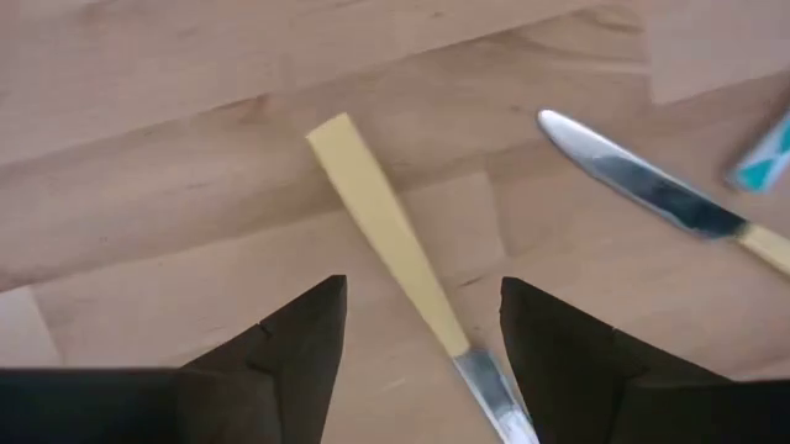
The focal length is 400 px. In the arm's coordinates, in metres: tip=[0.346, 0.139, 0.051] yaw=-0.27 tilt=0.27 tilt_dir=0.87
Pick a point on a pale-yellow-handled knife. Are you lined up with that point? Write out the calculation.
Pale-yellow-handled knife: at (385, 231)
Spot straight below the gripper: (403, 255)
Gap right in the picture ~ -0.007 m
Gap up in the picture ~ 0.010 m
Picture right, in the arm's axes = (cos(yaw), sin(yaw)) = (cos(-0.27), sin(-0.27)) = (0.964, -0.267)
Picture up, in the arm's axes = (-sin(yaw), cos(yaw)) = (0.267, 0.964)
Move = gap right * picture right + gap up * picture up = -0.007 * (0.964, -0.267) + 0.010 * (0.267, 0.964) = (-0.004, 0.012) m
Goal = tip + move = (0.346, 0.139) + (-0.004, 0.012) = (0.342, 0.151) m
Length of the move = sqrt((-0.004)**2 + 0.012**2) = 0.013 m
Lined up (within 0.02 m)? 0.013 < 0.02, so yes
